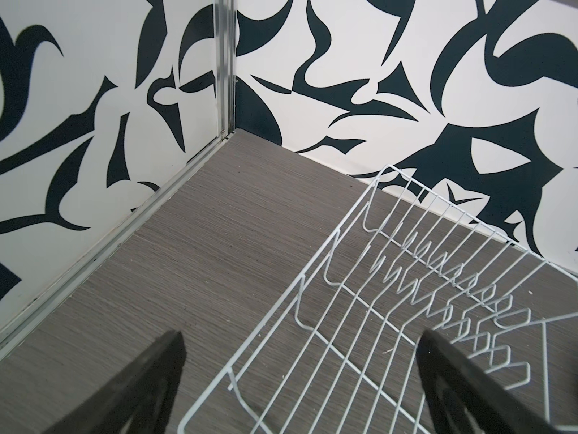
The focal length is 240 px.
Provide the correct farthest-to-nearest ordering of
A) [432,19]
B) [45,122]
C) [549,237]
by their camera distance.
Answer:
1. [549,237]
2. [432,19]
3. [45,122]

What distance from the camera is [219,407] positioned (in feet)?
0.938

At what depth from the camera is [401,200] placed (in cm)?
57.2

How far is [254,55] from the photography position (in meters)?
0.529

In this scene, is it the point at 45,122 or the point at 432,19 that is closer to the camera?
the point at 45,122

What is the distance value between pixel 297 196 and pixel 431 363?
45.0 centimetres

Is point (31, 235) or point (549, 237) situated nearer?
point (31, 235)

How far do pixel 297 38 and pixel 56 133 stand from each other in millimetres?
426

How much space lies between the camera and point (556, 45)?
1.173ft

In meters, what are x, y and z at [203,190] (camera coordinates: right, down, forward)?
(-0.167, -0.050, 0.480)

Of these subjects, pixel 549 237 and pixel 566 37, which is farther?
pixel 549 237

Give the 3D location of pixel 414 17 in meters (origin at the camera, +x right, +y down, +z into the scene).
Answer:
(0.214, -0.318, 0.396)

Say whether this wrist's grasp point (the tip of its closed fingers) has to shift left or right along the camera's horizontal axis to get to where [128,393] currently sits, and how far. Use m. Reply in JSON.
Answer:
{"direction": "left", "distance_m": 0.052}

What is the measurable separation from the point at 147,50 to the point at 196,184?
8.51 inches

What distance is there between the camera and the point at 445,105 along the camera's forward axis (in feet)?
1.517

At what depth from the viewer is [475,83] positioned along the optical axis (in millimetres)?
424

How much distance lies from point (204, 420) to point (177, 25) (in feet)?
1.770

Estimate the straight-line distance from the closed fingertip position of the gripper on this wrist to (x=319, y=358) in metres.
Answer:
0.274

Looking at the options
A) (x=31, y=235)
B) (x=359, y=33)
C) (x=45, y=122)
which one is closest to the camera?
(x=45, y=122)

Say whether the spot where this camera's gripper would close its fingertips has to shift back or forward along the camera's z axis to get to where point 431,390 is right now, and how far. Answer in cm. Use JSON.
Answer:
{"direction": "back", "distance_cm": 2.0}

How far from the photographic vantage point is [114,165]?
402 mm

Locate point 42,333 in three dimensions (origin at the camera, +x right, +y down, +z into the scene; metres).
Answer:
(-0.292, 0.129, 0.299)

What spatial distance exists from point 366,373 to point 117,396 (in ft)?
1.107

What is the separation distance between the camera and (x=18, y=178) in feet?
0.957

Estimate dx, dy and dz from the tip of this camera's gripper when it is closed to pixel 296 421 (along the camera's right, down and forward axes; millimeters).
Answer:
(6, 175, 193)

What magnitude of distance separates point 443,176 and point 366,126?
0.211m

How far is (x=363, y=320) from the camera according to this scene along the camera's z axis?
1.227 feet
